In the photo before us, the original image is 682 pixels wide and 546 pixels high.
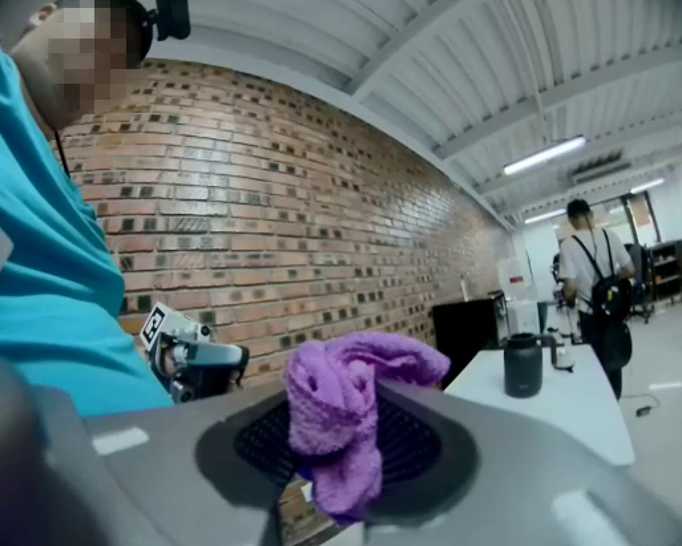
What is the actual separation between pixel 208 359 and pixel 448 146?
304.4cm

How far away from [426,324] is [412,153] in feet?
5.155

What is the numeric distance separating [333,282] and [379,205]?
24.14 inches

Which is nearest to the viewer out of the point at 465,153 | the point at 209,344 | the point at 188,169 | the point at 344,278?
the point at 209,344

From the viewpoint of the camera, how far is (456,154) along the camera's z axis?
2.154 m

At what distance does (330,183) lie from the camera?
0.975m

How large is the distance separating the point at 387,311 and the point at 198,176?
103.5 centimetres

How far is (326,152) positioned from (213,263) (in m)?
0.831

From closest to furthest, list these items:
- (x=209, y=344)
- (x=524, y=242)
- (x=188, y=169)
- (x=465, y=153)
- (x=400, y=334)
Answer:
(x=209, y=344), (x=188, y=169), (x=400, y=334), (x=465, y=153), (x=524, y=242)

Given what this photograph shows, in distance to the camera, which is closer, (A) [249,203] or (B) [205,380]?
(B) [205,380]

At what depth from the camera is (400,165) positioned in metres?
1.484

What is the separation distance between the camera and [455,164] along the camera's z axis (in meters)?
2.615

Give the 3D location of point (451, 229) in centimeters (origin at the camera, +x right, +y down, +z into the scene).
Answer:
(108.6, -44.1, 182.0)

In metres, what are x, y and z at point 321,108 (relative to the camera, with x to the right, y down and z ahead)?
(-0.125, -1.060, 1.085)

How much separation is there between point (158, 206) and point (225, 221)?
0.235 metres

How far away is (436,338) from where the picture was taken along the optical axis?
1.248 meters

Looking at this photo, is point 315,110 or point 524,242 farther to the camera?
point 524,242

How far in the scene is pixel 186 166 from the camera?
58.1cm

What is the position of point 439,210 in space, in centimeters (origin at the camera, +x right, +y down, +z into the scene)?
(91.5, -59.0, 173.1)

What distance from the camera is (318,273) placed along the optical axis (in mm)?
822

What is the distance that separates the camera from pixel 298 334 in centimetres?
71.2

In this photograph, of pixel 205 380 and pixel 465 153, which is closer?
pixel 205 380

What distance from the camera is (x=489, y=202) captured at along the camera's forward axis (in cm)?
391.3
